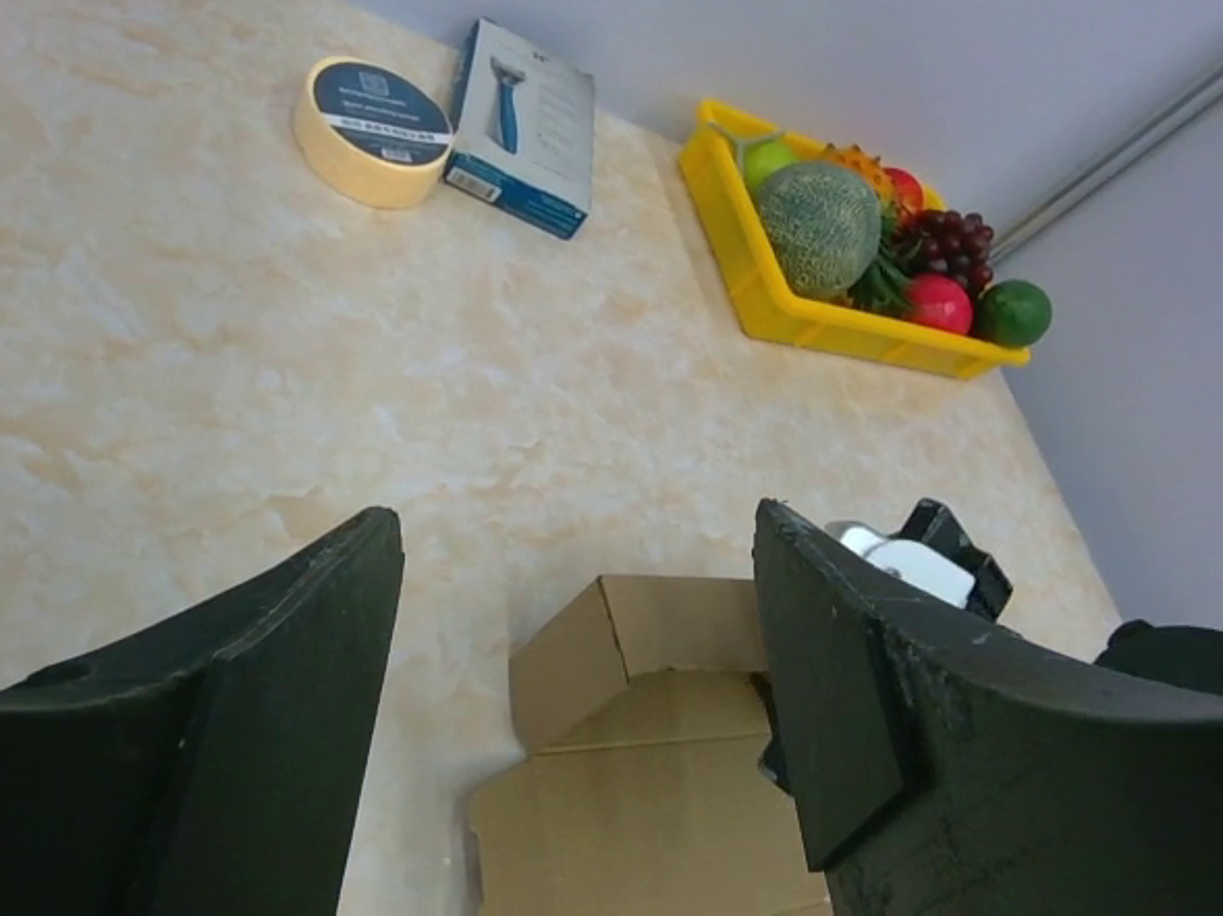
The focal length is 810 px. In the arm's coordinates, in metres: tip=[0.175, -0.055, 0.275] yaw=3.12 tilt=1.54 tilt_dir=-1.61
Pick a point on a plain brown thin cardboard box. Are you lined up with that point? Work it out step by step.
Plain brown thin cardboard box: at (638, 811)
Where the gripper would land if it went straight down: (256, 808)
Error right in the picture ~ 0.190 m
Error up in the picture ~ 0.021 m
Picture right, in the arm's axes = (cos(yaw), sin(yaw)) = (cos(3.12), sin(3.12)) = (-1.000, 0.022)
Picture up, in the arm's axes = (-sin(yaw), cos(yaw)) = (-0.022, -1.000)
Move = error right * picture right + error up * picture up = 0.190 * (-1.000, 0.022) + 0.021 * (-0.022, -1.000) = (-0.190, -0.017) m
New position = tip + move = (0.175, -0.055) + (-0.190, -0.017) = (-0.015, -0.072) m
Length of the move = sqrt((-0.190)**2 + (-0.017)**2) = 0.191 m
Lined up (within 0.02 m)? 0.191 >= 0.02, so no
